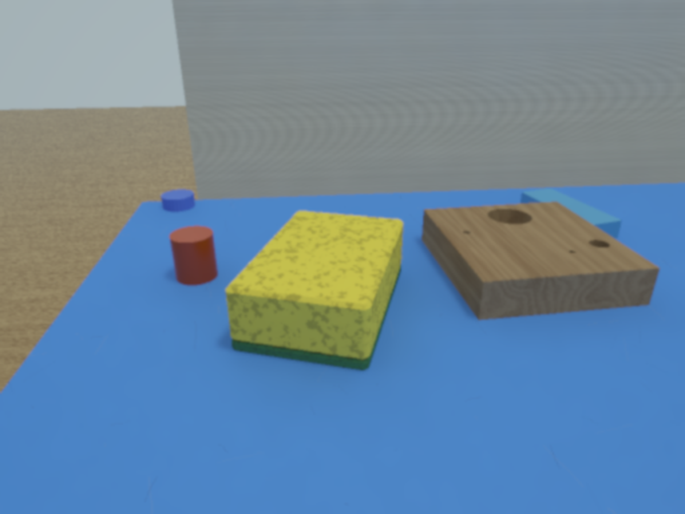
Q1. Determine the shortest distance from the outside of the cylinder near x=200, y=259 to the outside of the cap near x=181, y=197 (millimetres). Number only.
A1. 112

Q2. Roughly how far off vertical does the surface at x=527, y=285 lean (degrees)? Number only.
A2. 1

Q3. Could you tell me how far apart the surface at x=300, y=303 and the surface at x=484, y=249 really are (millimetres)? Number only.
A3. 132

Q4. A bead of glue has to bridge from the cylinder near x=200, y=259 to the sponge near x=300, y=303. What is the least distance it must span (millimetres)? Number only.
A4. 43

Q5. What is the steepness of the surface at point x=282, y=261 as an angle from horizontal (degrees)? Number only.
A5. 0

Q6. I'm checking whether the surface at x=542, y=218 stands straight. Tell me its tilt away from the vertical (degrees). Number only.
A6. 90

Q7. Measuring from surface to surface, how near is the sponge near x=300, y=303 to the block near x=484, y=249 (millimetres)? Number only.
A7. 28

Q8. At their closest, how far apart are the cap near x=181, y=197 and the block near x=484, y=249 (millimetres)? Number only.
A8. 202

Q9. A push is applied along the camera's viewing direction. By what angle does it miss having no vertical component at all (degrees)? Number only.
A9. 26

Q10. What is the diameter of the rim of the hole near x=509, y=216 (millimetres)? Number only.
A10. 30

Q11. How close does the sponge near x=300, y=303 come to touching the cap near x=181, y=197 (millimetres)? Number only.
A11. 143

